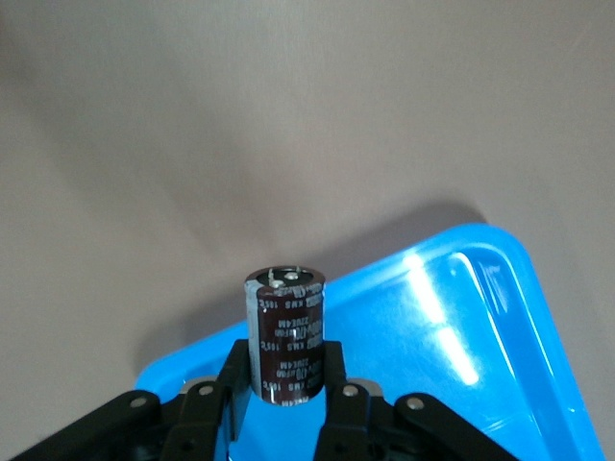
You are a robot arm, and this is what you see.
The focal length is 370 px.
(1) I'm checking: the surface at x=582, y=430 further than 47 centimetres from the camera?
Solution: No.
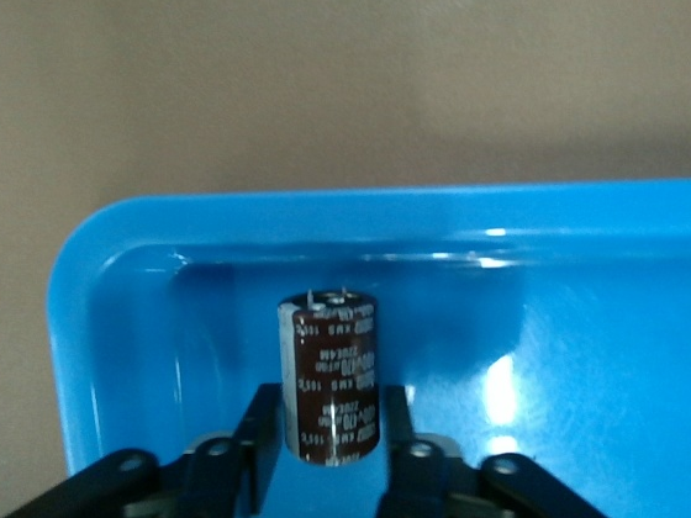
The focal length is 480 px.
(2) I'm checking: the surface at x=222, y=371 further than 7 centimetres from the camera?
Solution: Yes.
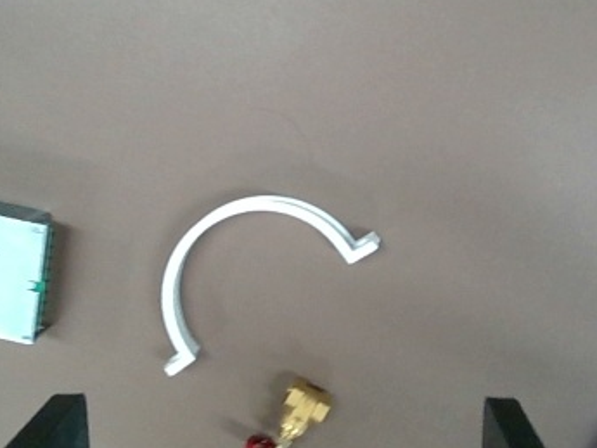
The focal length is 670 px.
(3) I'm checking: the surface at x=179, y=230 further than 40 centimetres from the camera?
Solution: Yes.
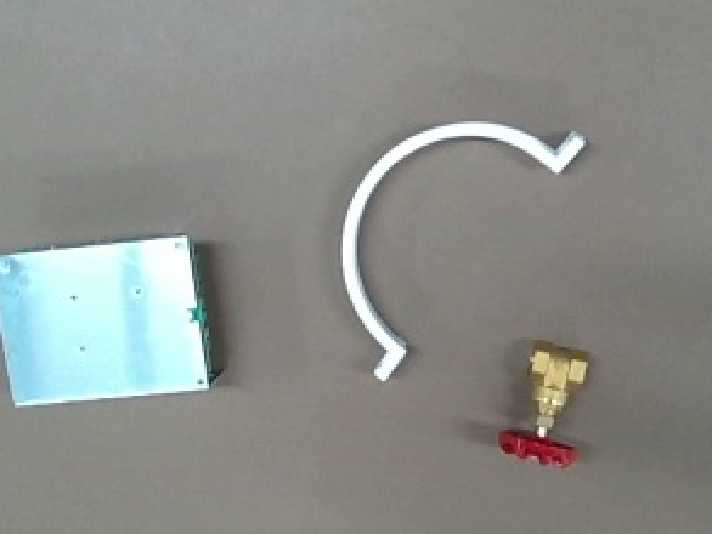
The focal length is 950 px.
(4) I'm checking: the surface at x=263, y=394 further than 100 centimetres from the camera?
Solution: No.
